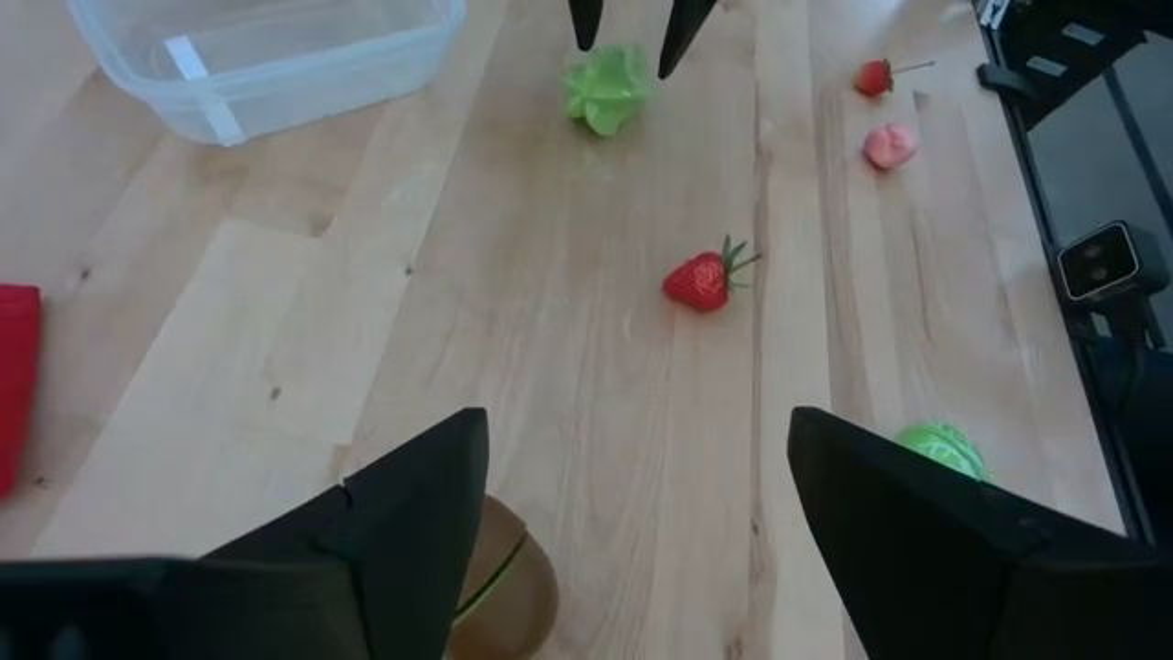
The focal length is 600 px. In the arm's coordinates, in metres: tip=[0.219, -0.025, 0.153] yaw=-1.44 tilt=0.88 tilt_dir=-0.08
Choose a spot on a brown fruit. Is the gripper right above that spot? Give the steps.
Brown fruit: pixel (497, 587)
Going straight down, the gripper lands at: (532, 550)
Error right in the picture ~ -0.013 m
Error up in the picture ~ -0.013 m
Picture right, in the arm's axes = (cos(yaw), sin(yaw)) = (cos(-1.44), sin(-1.44)) = (0.130, -0.991)
Picture up, in the arm's axes = (-sin(yaw), cos(yaw)) = (0.991, 0.130)
Move = error right * picture right + error up * picture up = -0.013 * (0.130, -0.991) + (-0.013) * (0.991, 0.130) = (-0.015, 0.011) m
New position = tip + move = (0.219, -0.025) + (-0.015, 0.011) = (0.204, -0.014) m
Distance to move = sqrt((-0.015)**2 + 0.011**2) = 0.019 m
Lined up (within 0.02 m)? 0.019 < 0.02, so yes
